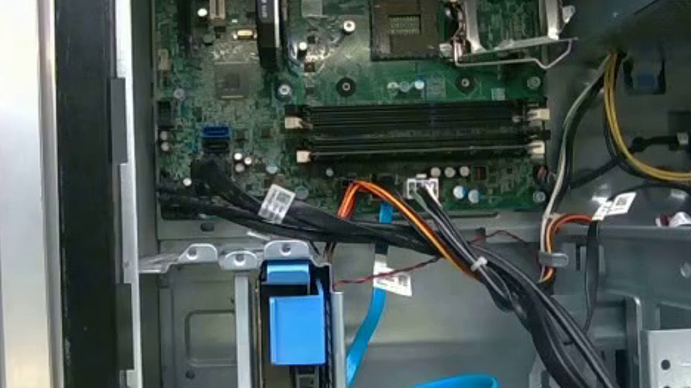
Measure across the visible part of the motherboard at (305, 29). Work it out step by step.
Physical span ≈ 24.4 cm
Edges: (154, 29), (558, 29)
Span in pixels = 558 - 154 = 404 px
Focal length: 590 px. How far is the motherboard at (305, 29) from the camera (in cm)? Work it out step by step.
Depth = focal length * physical span / span in pixels = 590 * 24.4 / 404 = 35.6 cm
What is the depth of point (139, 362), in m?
0.216
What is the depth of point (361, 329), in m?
0.312
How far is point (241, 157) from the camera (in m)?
0.358
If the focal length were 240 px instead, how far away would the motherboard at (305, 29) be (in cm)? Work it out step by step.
Depth = focal length * physical span / span in pixels = 240 * 24.4 / 404 = 14.5 cm
